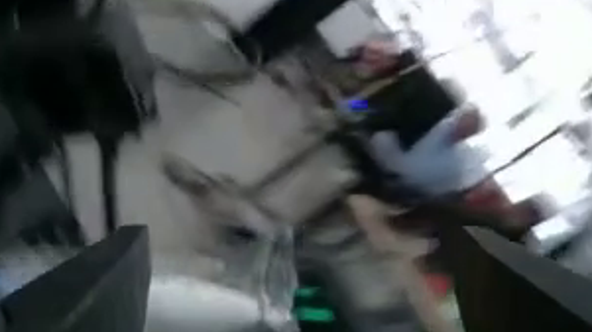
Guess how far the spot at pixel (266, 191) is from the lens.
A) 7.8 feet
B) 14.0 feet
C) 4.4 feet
B

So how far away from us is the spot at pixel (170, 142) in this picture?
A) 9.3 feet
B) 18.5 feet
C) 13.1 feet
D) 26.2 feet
C

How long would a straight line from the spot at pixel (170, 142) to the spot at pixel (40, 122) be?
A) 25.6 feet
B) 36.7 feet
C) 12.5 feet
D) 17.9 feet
C

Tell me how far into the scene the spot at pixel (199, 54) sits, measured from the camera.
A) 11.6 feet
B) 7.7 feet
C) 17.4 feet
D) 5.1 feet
C

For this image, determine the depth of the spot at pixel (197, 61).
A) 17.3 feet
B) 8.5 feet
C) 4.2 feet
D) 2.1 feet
A

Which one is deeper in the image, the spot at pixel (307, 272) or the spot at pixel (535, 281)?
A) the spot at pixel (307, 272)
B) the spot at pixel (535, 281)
A

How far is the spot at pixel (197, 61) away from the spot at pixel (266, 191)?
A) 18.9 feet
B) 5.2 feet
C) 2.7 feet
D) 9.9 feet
B

